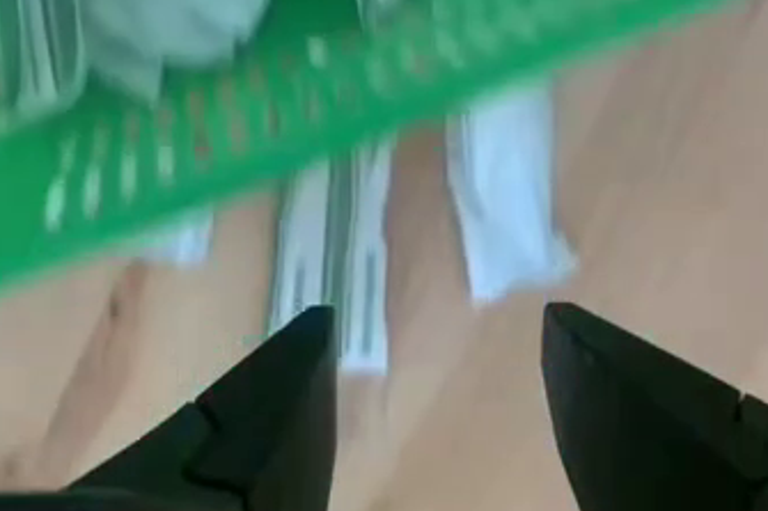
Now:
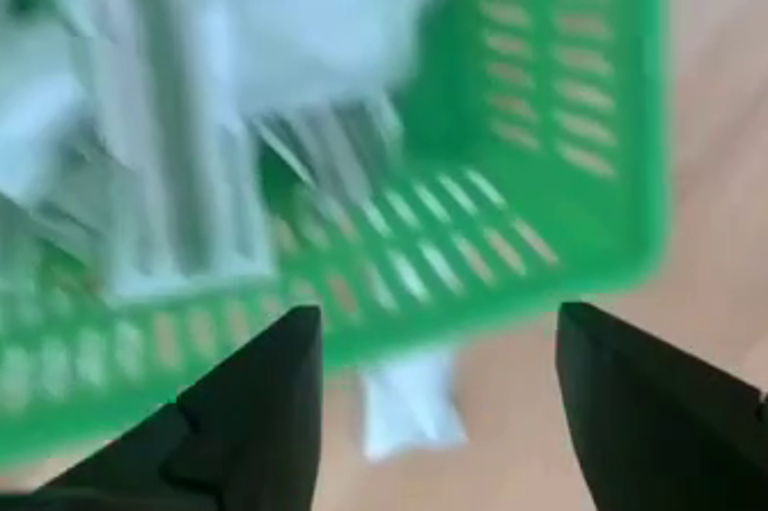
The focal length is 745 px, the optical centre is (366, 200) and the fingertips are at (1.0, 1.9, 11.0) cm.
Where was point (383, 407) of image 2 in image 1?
[480, 242]
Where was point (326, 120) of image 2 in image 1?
out of view
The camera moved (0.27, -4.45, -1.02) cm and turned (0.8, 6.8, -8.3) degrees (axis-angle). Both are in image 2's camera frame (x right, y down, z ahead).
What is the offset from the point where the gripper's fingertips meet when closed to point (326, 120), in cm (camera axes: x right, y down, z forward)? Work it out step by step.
Match in image 1: out of view, so can't triangulate
Depth ≈ 15.3 cm
Right of the camera = (x - centre x) * depth / focal length = (326 - 366) * 15.3 / 745 = -0.8 cm
Down from the camera = (y - centre y) * depth / focal length = (120 - 200) * 15.3 / 745 = -1.6 cm
Offset = (right, down, depth) - fingertips = (-0.8, -1.6, 15.3) - (1.0, 1.9, 11.0) = (-1.8, -3.5, 4.3) cm
Between the fingers? no
